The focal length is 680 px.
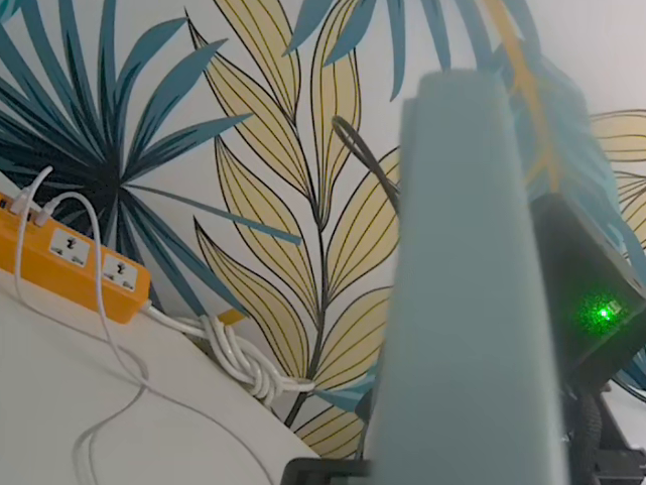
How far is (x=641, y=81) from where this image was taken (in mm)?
615

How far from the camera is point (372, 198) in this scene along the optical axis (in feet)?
2.365

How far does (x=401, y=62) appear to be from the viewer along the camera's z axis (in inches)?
26.03

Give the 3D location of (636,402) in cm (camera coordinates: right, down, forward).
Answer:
(15.6, 7.5, 32.0)

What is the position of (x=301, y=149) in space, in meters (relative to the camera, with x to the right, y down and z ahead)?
(-0.016, -0.092, 0.718)

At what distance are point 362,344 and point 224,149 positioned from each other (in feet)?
0.832

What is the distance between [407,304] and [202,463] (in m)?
0.619

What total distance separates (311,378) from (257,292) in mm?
116

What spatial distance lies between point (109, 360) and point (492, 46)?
17.64 inches

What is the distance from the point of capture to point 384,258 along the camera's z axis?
744 millimetres

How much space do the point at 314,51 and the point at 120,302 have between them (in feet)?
0.956

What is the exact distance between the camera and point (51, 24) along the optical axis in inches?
28.63

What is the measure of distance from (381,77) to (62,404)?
1.264 ft

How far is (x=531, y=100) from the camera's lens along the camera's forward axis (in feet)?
2.111

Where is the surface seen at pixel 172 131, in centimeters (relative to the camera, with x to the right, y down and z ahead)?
(-14.8, -11.1, 74.1)

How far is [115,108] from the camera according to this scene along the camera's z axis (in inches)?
29.32

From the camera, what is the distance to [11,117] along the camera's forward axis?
77.3 centimetres

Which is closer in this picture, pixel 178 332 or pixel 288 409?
pixel 178 332

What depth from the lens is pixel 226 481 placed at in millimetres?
663
